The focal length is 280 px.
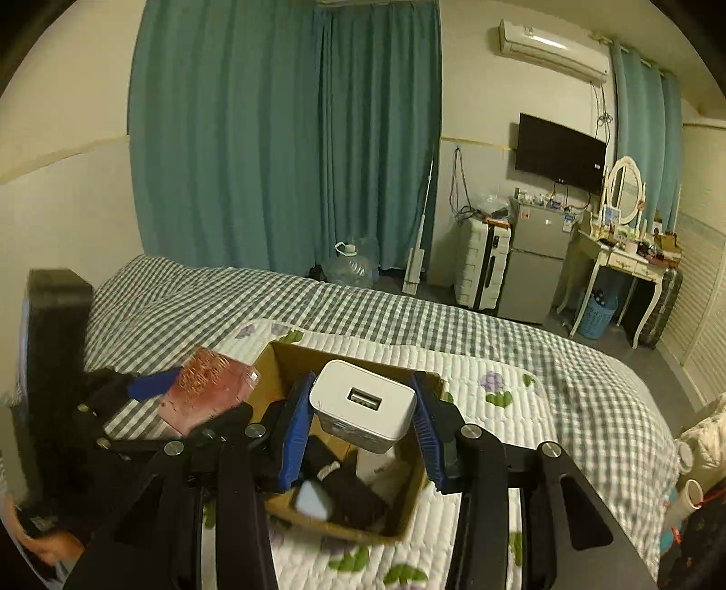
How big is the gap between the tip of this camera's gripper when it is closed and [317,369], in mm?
239

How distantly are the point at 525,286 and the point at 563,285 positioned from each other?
51.7cm

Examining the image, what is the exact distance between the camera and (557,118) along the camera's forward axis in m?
1.320

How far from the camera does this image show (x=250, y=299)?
0.568 m

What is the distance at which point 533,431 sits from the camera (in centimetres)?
31.6

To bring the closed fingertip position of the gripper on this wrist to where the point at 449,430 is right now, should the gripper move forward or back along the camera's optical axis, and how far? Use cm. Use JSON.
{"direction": "back", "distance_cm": 5.5}

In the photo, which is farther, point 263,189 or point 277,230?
point 277,230

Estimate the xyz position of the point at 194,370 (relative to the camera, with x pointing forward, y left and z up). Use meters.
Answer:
(0.185, 0.130, -0.051)

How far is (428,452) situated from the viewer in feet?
0.251

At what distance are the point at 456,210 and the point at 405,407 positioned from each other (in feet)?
6.906

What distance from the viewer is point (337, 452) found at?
13.22 inches

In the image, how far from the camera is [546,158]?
1.467 metres

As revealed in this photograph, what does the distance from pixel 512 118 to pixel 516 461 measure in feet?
7.302

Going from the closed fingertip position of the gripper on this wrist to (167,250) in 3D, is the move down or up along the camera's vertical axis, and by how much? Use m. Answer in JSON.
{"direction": "up", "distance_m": 0.266}

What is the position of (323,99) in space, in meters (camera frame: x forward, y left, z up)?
(1.773, 0.308, 1.635)

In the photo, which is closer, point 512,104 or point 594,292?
point 512,104

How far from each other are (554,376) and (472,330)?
0.186 meters

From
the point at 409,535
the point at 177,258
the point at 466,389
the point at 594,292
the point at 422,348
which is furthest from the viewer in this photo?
the point at 594,292

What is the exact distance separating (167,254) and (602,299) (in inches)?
105.81

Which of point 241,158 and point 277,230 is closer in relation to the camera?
point 241,158

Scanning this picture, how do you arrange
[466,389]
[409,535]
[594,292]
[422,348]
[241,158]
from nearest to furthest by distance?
[409,535], [466,389], [422,348], [241,158], [594,292]

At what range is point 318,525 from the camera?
0.181 m

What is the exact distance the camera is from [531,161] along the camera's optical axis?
152.8cm

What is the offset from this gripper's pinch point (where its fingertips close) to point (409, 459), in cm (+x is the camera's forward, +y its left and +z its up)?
(17.3, -5.6, -15.2)

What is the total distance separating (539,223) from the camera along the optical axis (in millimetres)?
1445

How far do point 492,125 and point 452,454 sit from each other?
2.190m

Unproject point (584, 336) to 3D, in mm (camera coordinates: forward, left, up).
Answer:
(1581, -1642, -234)
